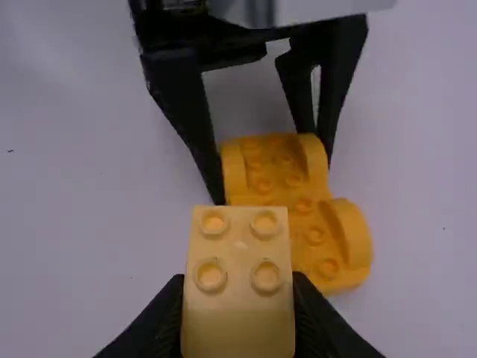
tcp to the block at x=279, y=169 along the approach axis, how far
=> 7.6 centimeters
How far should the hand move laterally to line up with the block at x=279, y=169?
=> 2.0 centimeters right
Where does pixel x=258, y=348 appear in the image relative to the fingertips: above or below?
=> below
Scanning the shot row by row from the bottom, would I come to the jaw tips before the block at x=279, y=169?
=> yes
